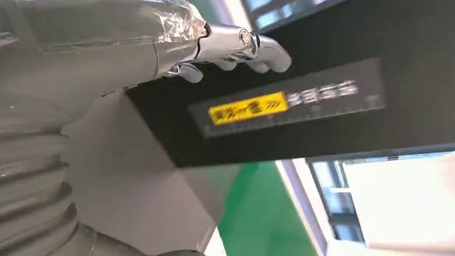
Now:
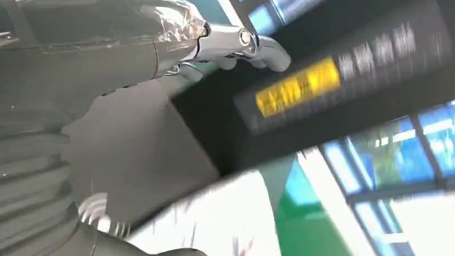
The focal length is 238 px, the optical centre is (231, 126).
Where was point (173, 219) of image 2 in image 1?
hidden
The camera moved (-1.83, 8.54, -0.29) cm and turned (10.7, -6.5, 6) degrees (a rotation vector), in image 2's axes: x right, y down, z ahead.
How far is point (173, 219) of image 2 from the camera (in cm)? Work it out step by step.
Same point in image 1: hidden, so can't triangulate
Depth by eye ≈ 21.6 cm
